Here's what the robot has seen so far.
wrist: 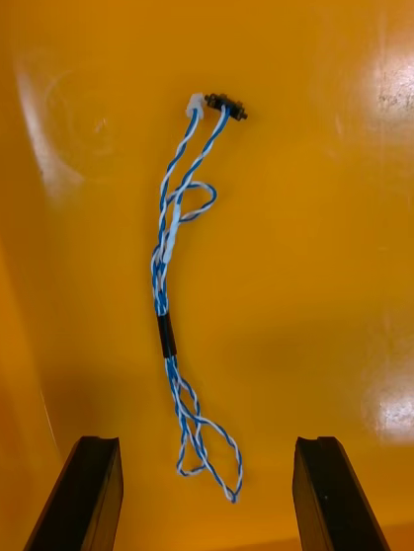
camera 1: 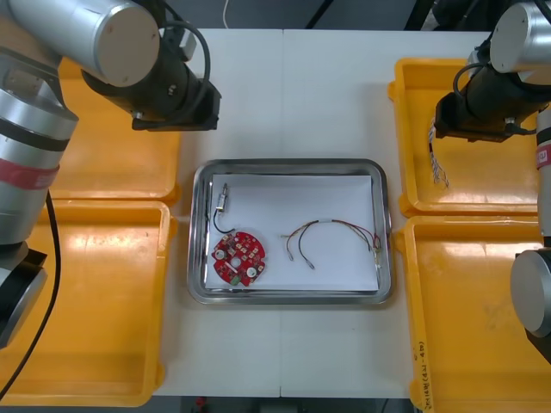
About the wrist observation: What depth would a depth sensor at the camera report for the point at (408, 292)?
About 6 inches.
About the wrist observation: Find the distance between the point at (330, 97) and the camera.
About 6 inches.
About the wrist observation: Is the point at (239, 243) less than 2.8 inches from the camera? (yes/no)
No.
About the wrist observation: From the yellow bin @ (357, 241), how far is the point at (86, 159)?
About 4 inches.
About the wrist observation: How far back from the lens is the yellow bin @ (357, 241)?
About 6 inches.
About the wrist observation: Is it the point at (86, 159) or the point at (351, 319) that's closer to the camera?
The point at (86, 159).
